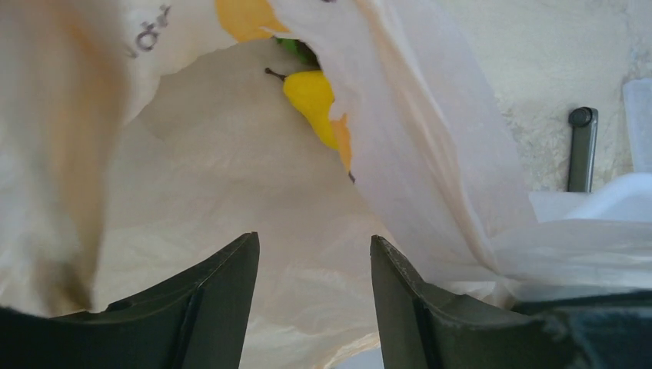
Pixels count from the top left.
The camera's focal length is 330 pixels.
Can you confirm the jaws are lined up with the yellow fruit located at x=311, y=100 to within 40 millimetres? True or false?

true

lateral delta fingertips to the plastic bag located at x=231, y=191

81 millimetres to the left

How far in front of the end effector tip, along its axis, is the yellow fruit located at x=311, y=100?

150 millimetres

